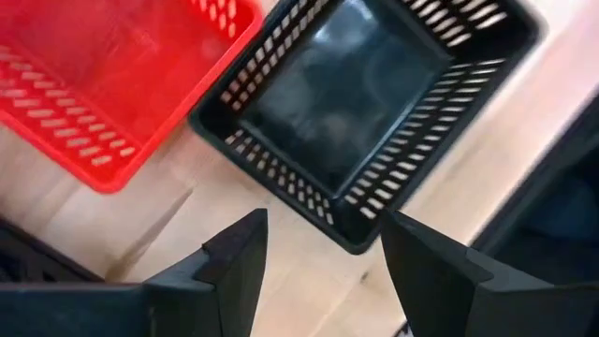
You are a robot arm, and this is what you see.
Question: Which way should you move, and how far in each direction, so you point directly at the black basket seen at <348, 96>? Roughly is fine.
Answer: Move the gripper 2 centimeters right and 3 centimeters up.

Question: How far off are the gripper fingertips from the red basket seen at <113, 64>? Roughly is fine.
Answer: I estimate 18 centimeters.

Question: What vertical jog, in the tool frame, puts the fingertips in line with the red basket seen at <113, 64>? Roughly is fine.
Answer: In the gripper frame, the vertical correction needed to align with the red basket seen at <113, 64> is 5 centimeters up.

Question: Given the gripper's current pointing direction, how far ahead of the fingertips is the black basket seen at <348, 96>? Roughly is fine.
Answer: The black basket seen at <348, 96>: 12 centimeters.

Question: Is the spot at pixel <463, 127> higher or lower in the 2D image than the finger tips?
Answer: In the 2D image, the spot at pixel <463, 127> appears higher than the finger tips.

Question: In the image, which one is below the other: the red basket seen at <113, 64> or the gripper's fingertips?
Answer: The gripper's fingertips appear below the red basket seen at <113, 64> in the image.

